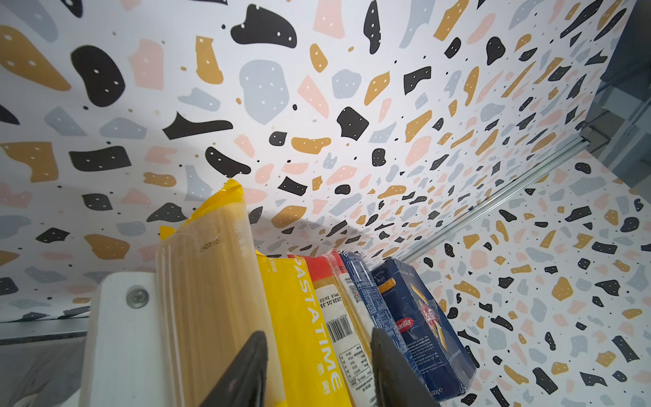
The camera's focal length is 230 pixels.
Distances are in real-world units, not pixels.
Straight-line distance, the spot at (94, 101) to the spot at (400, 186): 0.454 metres.
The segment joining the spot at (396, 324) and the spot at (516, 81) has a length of 0.412 metres.
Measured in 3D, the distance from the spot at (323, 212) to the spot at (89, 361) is 0.348 metres.
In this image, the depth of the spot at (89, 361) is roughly 0.121 metres.
